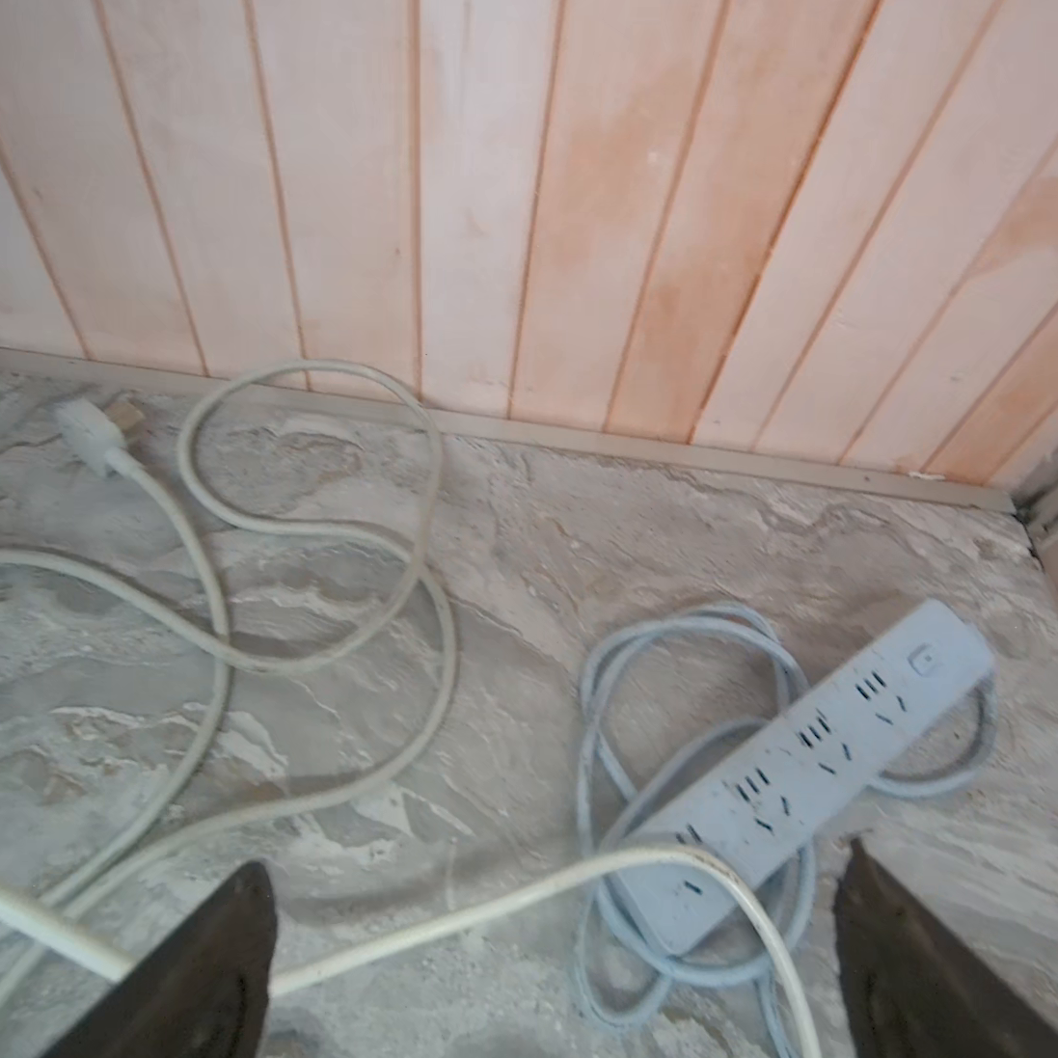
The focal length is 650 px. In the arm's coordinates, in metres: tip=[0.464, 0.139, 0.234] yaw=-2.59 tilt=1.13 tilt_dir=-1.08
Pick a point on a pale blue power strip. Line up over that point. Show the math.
Pale blue power strip: at (804, 770)
Going straight down, the gripper lands at: (491, 1007)
Error right in the picture ≈ 0.136 m
Error up in the picture ≈ 0.085 m
Picture right, in the arm's axes = (cos(yaw), sin(yaw)) = (cos(-2.59), sin(-2.59)) = (-0.852, -0.524)
Picture up, in the arm's axes = (-sin(yaw), cos(yaw)) = (0.524, -0.852)
Move = error right × picture right + error up × picture up = 0.136 × (-0.852, -0.524) + 0.085 × (0.524, -0.852) = (-0.071, -0.144) m
Goal = tip + move = (0.464, 0.139) + (-0.071, -0.144) = (0.393, -0.005) m
Length of the move = √((-0.071)² + (-0.144)²) = 0.161 m
Lined up to begin with (within 0.02 m)? 0.161 ≥ 0.02, so no
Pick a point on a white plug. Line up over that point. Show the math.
White plug: at (96, 435)
Going straight down, the gripper lands at: (491, 1007)
Error right in the picture ≈ -0.238 m
Error up in the picture ≈ 0.235 m
Picture right, in the arm's axes = (cos(yaw), sin(yaw)) = (cos(-2.59), sin(-2.59)) = (-0.852, -0.524)
Picture up, in the arm's axes = (-sin(yaw), cos(yaw)) = (0.524, -0.852)
Move = error right × picture right + error up × picture up = -0.238 × (-0.852, -0.524) + 0.235 × (0.524, -0.852) = (0.326, -0.076) m
Goal = tip + move = (0.464, 0.139) + (0.326, -0.076) = (0.790, 0.063) m
Length of the move = √(0.326² + (-0.076)²) = 0.335 m
Lined up to begin with (within 0.02 m)? 0.335 ≥ 0.02, so no
